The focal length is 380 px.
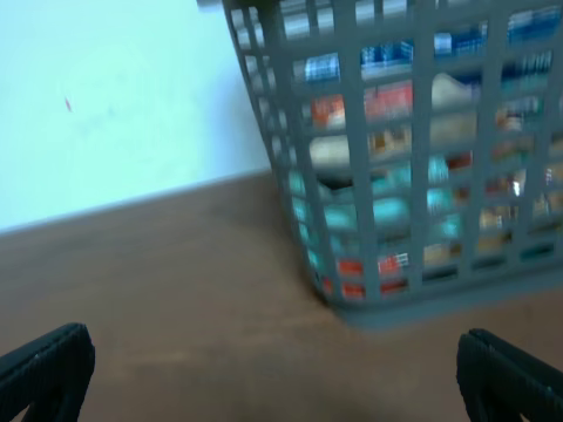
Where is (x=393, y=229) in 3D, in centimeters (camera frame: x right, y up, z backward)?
(7.6, -1.2, -26.1)

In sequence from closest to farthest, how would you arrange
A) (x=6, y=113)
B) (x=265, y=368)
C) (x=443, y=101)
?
(x=443, y=101) → (x=265, y=368) → (x=6, y=113)

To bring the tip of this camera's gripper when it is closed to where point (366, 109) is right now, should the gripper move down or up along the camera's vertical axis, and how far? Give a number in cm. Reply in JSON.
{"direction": "up", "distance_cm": 9.0}

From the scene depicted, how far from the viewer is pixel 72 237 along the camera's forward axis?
1.800 feet

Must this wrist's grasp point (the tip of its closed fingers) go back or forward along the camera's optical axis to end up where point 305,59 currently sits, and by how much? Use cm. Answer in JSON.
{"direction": "forward", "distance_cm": 10.2}

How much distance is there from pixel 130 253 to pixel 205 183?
0.630 feet

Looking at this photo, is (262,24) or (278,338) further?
(278,338)

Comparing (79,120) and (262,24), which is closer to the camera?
(262,24)

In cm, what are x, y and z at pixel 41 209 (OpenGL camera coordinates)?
(-39.2, 0.3, -61.0)

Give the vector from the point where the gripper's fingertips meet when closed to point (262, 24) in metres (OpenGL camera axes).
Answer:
(-0.007, 0.127, -0.094)

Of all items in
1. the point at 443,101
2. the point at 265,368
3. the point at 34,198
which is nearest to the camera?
the point at 443,101

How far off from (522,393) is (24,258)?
0.607 m

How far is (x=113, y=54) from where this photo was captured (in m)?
0.514

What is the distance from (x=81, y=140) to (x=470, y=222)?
53.9 centimetres

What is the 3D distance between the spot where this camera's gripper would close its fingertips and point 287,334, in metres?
0.236

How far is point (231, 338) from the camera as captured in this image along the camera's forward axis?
328mm

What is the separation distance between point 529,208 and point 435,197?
6.8 centimetres

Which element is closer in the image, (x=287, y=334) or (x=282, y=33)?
(x=282, y=33)

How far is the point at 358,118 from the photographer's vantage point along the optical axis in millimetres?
216

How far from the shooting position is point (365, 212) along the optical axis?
0.821 feet

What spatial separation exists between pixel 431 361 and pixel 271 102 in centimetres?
21.2

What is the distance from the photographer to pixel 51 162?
57.5cm

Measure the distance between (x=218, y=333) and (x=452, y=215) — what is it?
21.5 cm

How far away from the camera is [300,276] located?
0.383 m

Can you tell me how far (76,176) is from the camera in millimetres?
591

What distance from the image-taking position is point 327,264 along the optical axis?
0.913ft

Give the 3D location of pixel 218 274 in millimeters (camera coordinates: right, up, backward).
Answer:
(-68, -69, -409)
